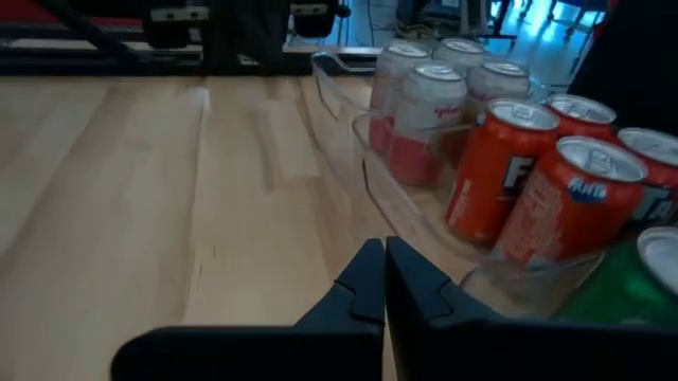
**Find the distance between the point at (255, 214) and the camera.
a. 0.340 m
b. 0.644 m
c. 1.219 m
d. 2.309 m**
a. 0.340 m

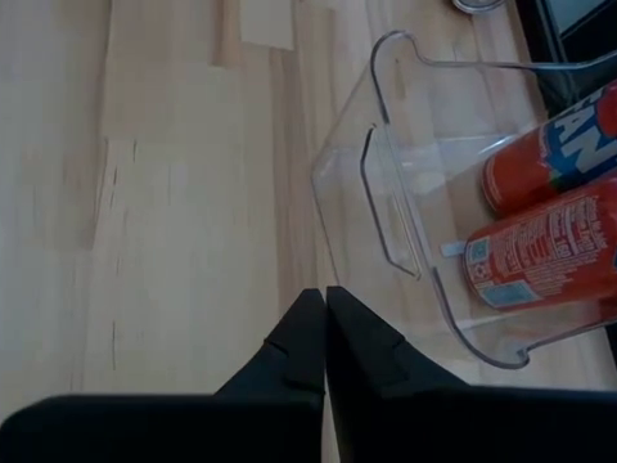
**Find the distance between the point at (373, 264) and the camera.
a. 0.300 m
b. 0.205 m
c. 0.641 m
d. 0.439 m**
a. 0.300 m

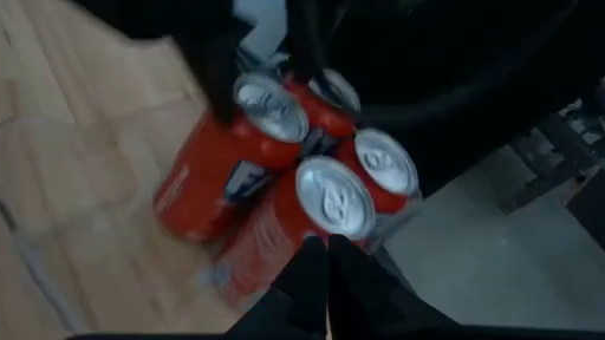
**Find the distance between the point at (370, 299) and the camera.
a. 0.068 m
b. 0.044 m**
a. 0.068 m

